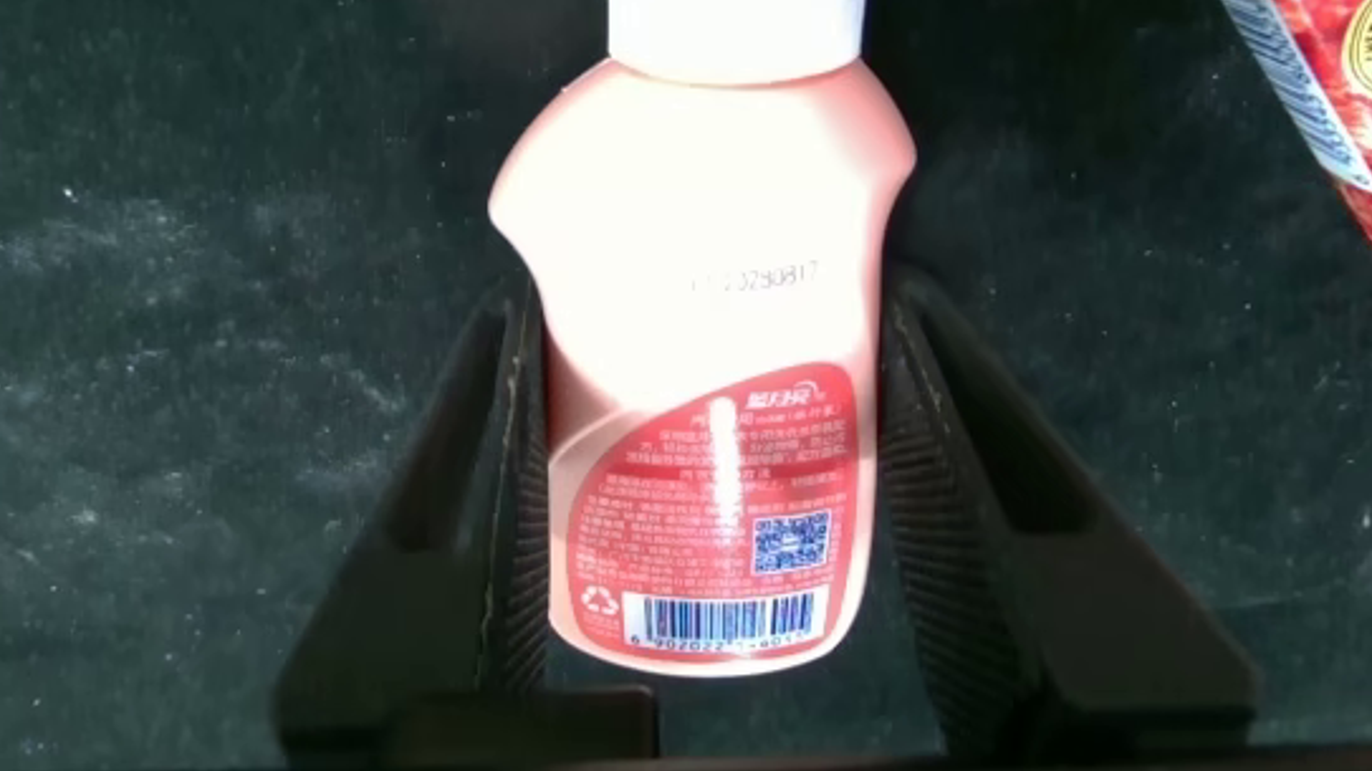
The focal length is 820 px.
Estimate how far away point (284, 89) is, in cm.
10.8
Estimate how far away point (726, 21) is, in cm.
8.8
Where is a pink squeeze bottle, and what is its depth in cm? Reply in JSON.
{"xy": [703, 178], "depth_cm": 9.1}
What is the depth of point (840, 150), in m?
0.093
